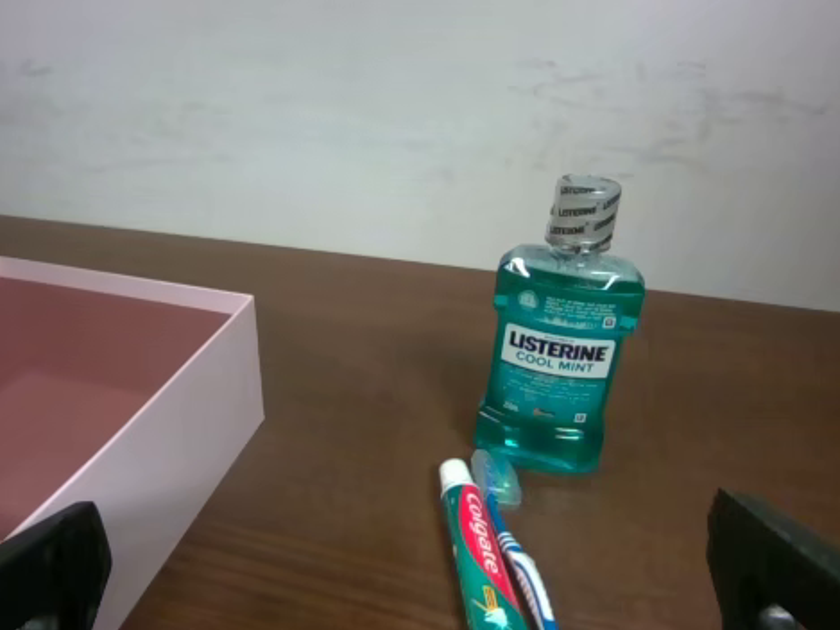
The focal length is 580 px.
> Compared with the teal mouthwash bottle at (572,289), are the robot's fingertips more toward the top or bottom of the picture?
The robot's fingertips are nearer the bottom of the picture than the teal mouthwash bottle at (572,289).
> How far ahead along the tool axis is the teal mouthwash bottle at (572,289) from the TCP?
The teal mouthwash bottle at (572,289): 205 millimetres.
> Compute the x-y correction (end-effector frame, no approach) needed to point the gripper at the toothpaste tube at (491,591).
Move 47 millimetres to the right and 149 millimetres down.
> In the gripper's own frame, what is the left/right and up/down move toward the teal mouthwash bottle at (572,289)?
The alignment correction needed for the teal mouthwash bottle at (572,289) in the end effector's frame is 94 millimetres to the right and 38 millimetres down.
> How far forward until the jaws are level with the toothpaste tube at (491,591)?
Close to 115 millimetres.
